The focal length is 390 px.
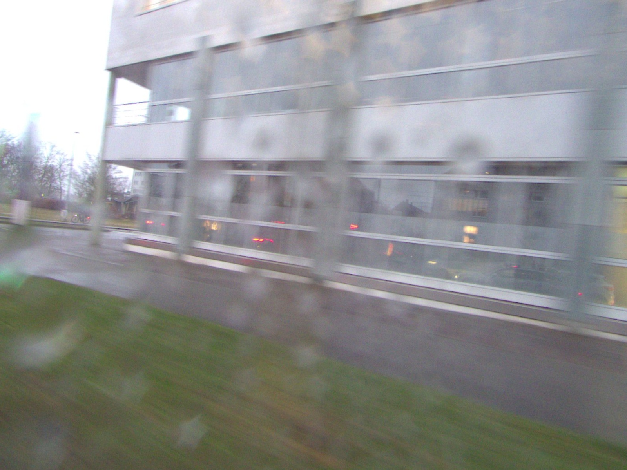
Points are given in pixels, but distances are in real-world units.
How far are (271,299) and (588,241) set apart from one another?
5904mm

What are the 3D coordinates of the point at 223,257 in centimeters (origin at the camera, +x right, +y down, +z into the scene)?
(-274, 67, 1167)

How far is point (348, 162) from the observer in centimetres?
990

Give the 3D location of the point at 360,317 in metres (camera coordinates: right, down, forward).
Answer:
(0.80, 1.34, 6.55)

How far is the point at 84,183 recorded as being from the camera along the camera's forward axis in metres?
42.7

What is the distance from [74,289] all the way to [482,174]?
829 centimetres

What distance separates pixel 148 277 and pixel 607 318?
9038 millimetres

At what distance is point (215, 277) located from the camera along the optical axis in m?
9.71

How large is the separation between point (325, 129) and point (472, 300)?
6.63 metres

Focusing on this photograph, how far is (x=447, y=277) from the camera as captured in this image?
28.4ft

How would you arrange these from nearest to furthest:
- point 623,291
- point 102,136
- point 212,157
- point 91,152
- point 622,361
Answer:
point 622,361
point 623,291
point 212,157
point 102,136
point 91,152

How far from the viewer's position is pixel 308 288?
8.41 feet

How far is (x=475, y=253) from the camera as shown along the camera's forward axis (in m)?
8.49

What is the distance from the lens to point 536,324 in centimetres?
742

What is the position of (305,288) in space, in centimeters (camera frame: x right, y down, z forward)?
(-5, 34, 256)

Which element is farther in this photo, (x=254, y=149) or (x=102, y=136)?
(x=102, y=136)

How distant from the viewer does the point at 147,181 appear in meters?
14.3

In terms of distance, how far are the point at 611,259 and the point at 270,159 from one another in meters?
8.24

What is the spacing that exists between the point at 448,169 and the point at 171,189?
30.8 ft

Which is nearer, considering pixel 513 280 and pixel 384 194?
pixel 513 280

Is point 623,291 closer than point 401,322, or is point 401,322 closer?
point 401,322

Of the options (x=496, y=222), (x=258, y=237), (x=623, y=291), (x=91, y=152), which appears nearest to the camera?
(x=623, y=291)

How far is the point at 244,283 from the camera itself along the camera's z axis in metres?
8.94
